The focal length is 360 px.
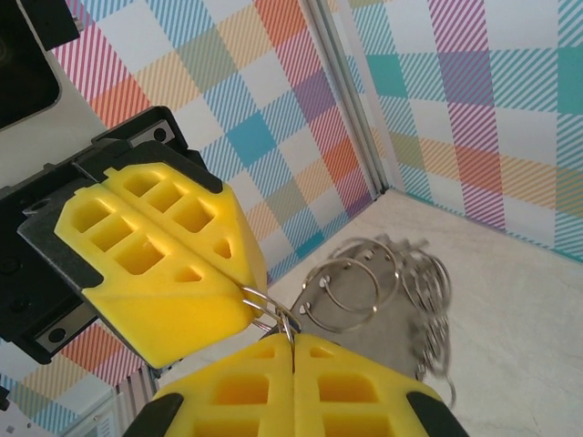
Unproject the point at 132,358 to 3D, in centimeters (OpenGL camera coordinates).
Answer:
(-34.6, -31.0, -79.5)

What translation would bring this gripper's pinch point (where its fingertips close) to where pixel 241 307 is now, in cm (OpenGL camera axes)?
(-1.3, 1.2, 0.0)

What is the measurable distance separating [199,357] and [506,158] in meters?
0.699

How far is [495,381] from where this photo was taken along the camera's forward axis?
49.6 cm

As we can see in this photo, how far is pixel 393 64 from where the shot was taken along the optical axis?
66.0 cm

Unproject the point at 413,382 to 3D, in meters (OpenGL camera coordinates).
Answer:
(0.024, -0.031, -0.066)

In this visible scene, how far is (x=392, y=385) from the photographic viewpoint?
0.215ft

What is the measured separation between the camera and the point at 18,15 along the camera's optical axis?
0.109 m

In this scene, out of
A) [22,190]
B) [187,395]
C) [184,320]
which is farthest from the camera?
[22,190]

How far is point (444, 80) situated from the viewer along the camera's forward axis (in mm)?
587

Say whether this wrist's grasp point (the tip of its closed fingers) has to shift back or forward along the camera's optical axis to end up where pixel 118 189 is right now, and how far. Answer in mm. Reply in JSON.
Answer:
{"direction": "forward", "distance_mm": 20}

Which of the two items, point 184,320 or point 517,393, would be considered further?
point 517,393

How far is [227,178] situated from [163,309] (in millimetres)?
679

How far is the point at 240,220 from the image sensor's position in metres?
0.107

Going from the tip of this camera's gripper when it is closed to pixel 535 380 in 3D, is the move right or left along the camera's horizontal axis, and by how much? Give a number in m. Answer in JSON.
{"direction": "right", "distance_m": 0.333}

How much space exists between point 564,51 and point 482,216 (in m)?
0.360

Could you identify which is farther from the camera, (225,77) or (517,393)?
(225,77)

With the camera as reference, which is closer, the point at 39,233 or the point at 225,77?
the point at 39,233

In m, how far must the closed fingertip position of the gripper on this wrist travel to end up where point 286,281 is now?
0.735

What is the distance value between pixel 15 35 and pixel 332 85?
0.755 meters

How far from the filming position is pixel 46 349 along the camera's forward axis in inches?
5.59

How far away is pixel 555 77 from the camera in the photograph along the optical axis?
44.6 centimetres

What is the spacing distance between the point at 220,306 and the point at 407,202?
0.821 meters

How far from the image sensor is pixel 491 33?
0.476 meters

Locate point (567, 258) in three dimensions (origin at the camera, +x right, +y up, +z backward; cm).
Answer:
(46.3, -6.4, -58.7)

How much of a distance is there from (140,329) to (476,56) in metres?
0.588

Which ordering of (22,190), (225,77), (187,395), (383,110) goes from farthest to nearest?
(383,110) > (225,77) > (22,190) > (187,395)
